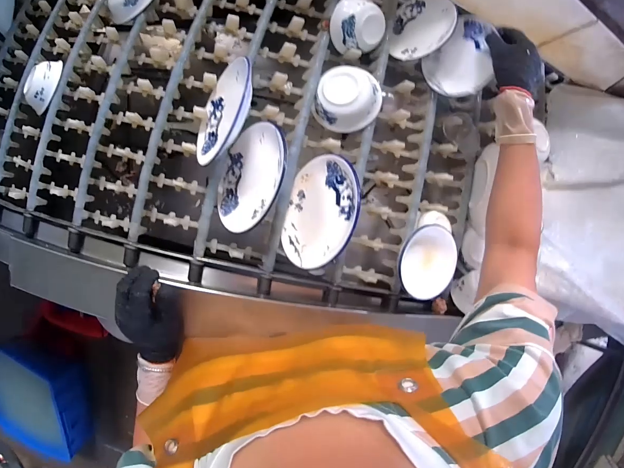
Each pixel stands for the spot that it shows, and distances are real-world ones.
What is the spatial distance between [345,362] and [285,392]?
0.185 ft

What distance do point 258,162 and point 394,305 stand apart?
0.980ft

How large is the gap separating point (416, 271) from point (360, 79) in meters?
0.29

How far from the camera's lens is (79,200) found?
0.39 m

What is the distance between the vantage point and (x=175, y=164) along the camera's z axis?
82.9cm

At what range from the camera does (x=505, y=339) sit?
231 mm

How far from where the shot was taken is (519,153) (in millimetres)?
345

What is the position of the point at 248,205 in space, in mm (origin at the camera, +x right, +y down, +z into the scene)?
(-83, -37, 422)

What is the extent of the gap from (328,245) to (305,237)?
0.05 m

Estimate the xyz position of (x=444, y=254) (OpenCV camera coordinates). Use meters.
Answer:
(0.202, 0.034, 0.474)

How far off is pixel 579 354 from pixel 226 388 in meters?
2.37

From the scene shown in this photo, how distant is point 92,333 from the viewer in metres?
0.98

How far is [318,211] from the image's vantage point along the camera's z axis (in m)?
0.45

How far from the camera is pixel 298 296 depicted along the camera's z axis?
19.91 inches

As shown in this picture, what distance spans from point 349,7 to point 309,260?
38.9cm

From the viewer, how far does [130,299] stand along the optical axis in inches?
13.35

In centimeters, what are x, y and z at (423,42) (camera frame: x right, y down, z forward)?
(18.3, -31.6, 45.2)

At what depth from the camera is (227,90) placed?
0.43 m
